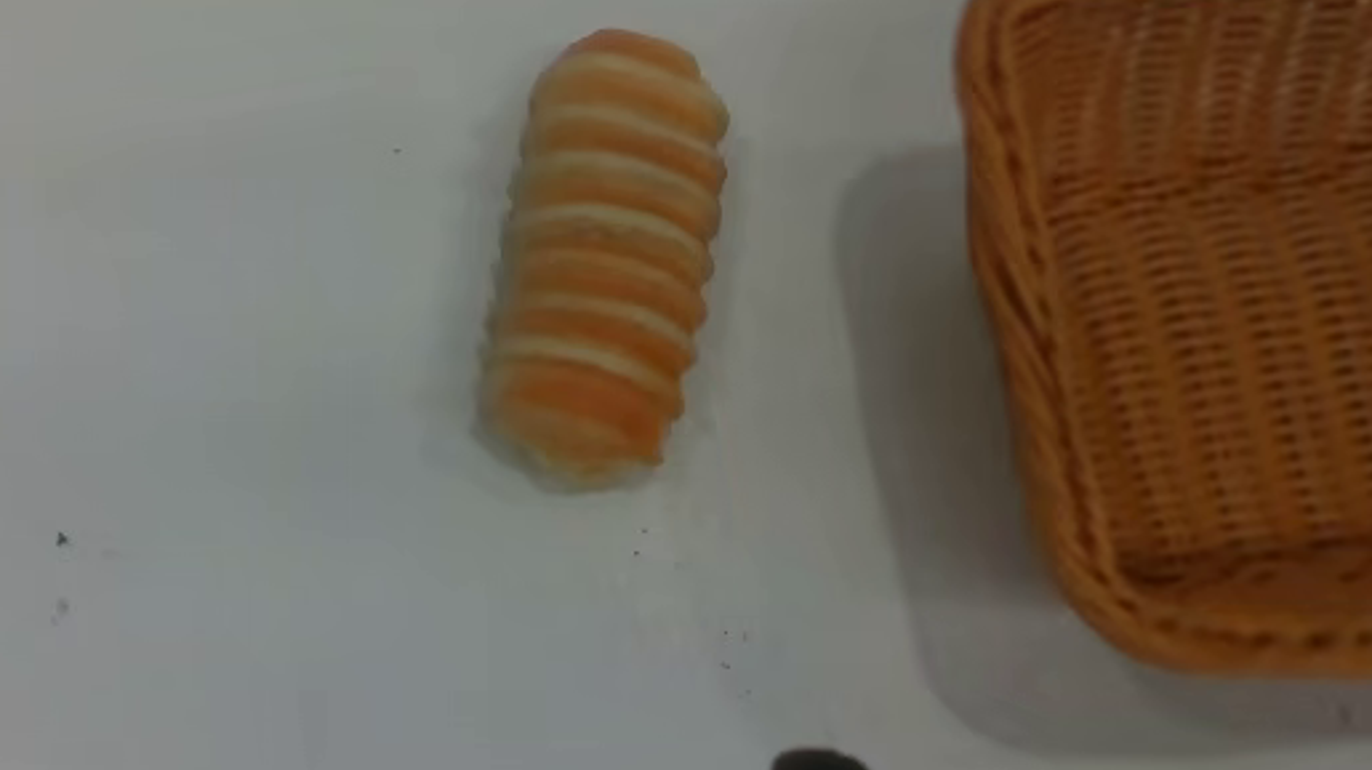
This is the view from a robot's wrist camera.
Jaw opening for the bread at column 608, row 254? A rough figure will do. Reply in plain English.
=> Approximately 65 millimetres.
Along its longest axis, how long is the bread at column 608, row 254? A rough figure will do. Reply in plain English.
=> That's around 147 millimetres.
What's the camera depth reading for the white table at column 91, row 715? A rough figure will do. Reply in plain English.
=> It's roughly 452 millimetres from the lens.
